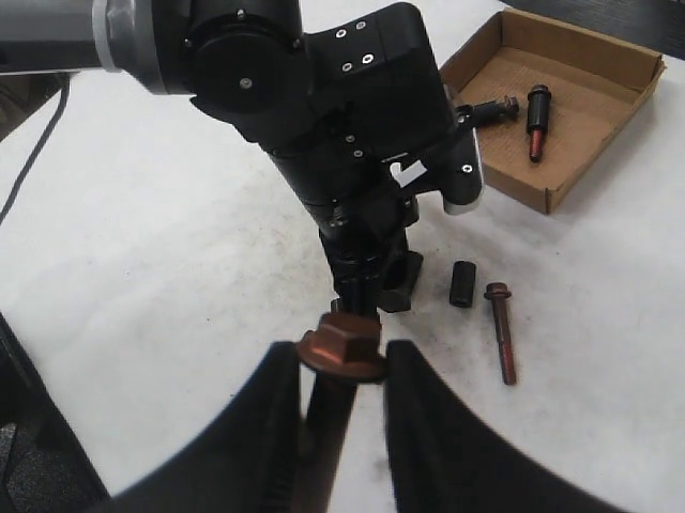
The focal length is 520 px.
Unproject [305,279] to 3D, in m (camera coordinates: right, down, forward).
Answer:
(-0.034, 0.044, 0.479)

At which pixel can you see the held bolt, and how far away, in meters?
(340, 350), 0.108 meters

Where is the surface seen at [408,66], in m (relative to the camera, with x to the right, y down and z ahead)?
(0.030, -0.076, 0.242)

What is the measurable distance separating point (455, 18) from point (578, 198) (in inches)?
10.19

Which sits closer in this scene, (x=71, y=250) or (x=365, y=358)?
(x=365, y=358)

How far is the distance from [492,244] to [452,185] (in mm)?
139

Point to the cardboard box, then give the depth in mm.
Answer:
[604,141], 415 mm

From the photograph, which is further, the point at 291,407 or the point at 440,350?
the point at 440,350

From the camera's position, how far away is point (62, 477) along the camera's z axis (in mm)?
459

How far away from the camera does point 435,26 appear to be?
1.896ft

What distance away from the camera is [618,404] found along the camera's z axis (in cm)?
35.4

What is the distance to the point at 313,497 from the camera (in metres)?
0.108

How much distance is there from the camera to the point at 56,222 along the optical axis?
628 mm

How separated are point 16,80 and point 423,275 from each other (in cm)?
195.3

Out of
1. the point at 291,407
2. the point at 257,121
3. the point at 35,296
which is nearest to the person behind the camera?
the point at 291,407

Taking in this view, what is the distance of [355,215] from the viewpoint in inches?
12.50

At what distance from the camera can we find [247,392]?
0.297 feet

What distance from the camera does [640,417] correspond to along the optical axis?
34.6 centimetres

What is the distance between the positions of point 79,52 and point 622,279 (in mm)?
378
